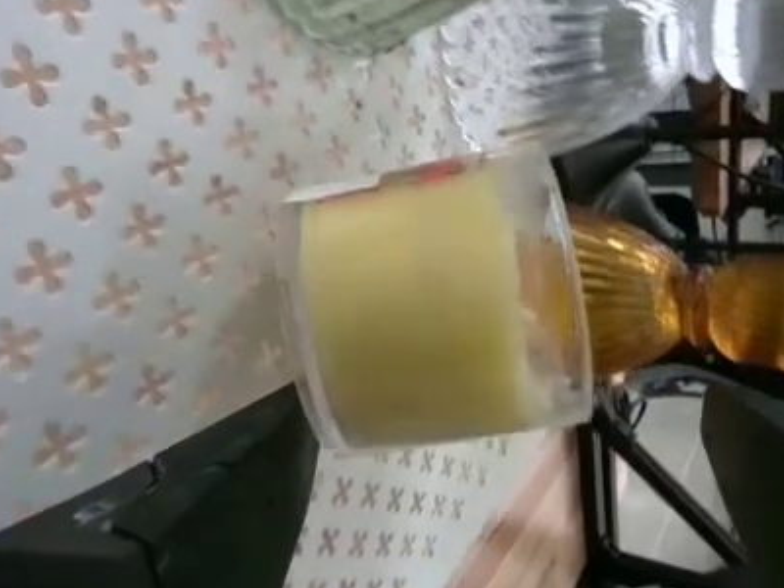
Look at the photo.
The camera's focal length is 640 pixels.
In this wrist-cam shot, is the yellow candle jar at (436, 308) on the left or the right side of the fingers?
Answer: Left.
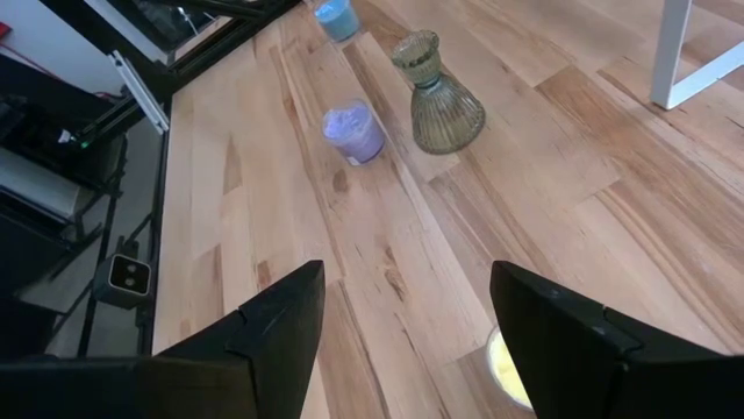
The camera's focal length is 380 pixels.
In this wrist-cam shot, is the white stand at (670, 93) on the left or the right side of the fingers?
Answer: Right.
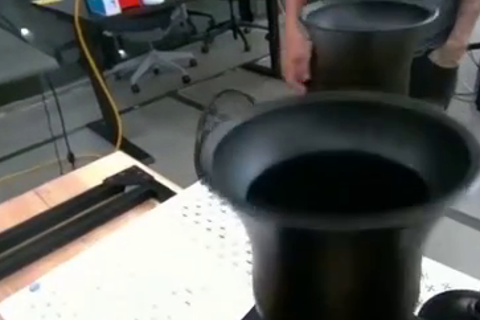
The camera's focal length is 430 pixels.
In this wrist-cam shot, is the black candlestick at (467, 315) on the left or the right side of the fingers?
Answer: Right.
